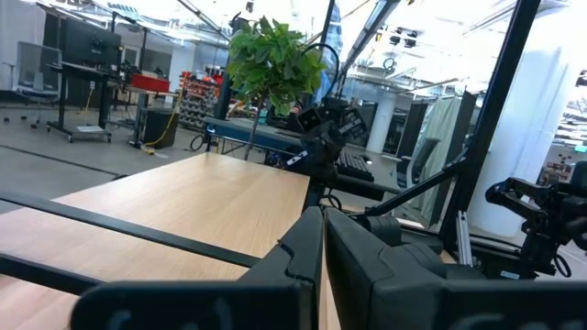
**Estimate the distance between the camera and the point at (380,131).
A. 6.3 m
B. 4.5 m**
B.

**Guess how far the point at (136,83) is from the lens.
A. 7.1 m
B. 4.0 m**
B.

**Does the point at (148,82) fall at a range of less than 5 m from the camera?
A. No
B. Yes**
B.

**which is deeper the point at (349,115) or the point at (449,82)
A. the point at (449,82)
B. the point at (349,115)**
A.

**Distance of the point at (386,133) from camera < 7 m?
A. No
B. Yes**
B.

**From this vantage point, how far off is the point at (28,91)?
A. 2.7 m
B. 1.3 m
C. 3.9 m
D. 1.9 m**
C.

